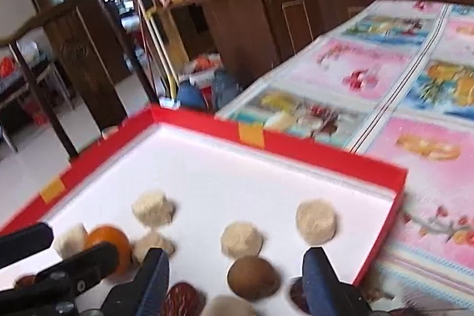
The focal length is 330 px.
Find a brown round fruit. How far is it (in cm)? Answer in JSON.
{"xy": [253, 275], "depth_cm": 15.6}
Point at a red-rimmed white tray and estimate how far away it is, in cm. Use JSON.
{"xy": [279, 149], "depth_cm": 23.4}
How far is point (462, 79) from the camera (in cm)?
27.2
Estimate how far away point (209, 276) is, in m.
0.18
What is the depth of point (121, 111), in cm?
107.5
